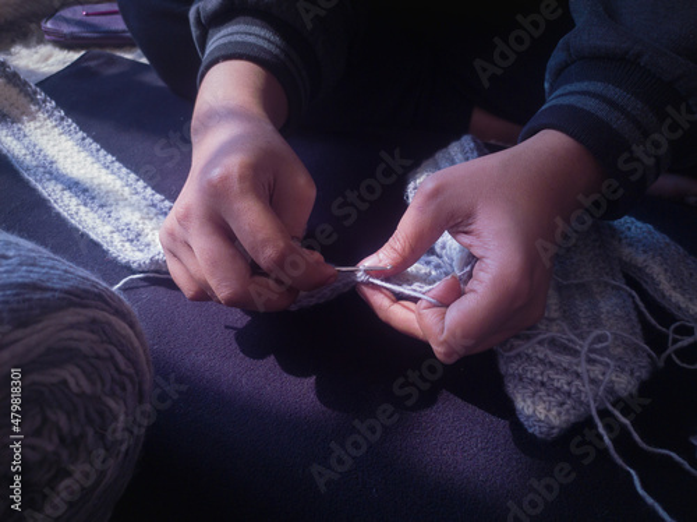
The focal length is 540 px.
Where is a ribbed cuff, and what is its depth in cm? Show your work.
Pixel: (268, 56)
Opposite edges: (213, 27), (318, 84)
Size in the image = √((318 - 213)² + (84 - 27)²) = 119 px
Actual size ≈ 8.0 cm
Depth = focal length × actual size / size in the image = 540 × 8.0 / 119 = 36.3 cm
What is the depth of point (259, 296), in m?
0.29
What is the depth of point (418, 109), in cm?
45.0
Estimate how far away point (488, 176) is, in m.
0.29
